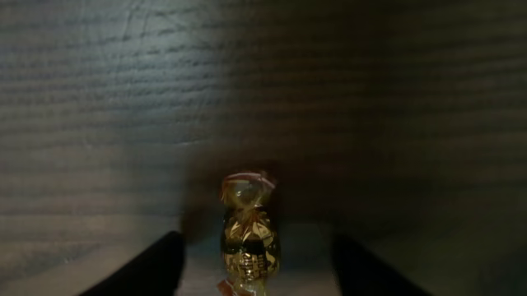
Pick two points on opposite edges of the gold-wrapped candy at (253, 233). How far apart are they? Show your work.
Physical span: about 1.8 cm
Endpoints: (222, 232), (276, 234)
Span in the image = sqrt((276 - 222)^2 + (234 - 232)^2) = 54 px
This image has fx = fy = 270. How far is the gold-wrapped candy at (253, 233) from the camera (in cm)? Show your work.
Distance = focal length * physical span / span in the image = 270 * 1.8 / 54 = 9.0 cm
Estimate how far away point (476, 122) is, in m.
0.081
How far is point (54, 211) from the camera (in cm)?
9.4
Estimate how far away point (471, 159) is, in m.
0.085
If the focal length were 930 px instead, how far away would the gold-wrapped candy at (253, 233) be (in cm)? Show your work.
Distance = focal length * physical span / span in the image = 930 * 1.8 / 54 = 31.0 cm
